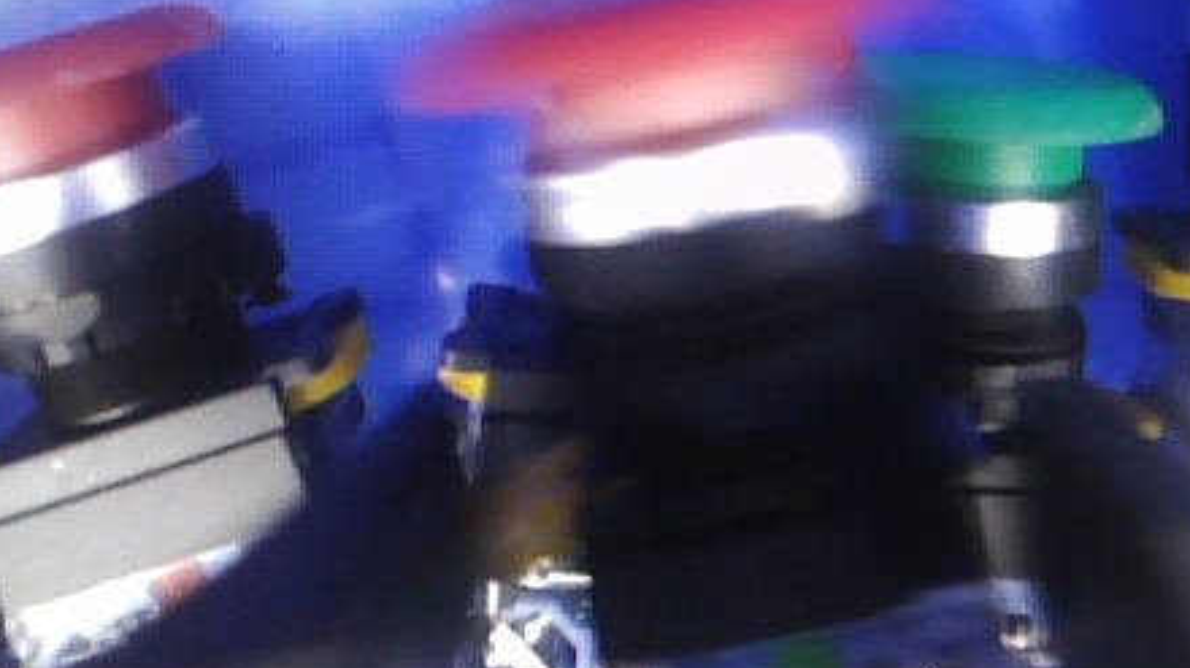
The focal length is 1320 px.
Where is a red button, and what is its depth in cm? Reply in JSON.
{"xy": [58, 101], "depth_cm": 12.7}
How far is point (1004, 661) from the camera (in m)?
0.103
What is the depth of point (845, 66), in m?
0.106
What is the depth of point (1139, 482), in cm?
9.4
